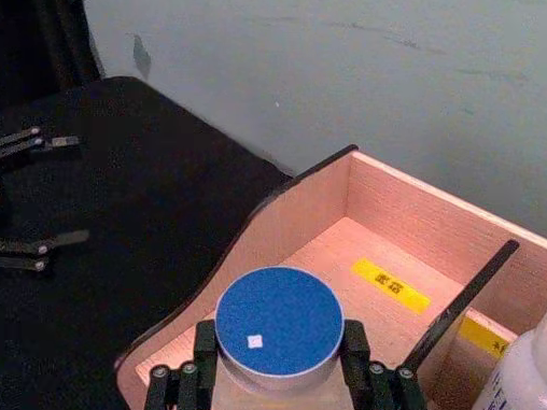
quick q: the spot at [316, 226] farther from cam than the blue lid? Answer yes or no.
yes
Need to know if the spot at [230, 59] is further from the camera than the spot at [412, 59]. Answer yes or no.
yes
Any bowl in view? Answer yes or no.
no
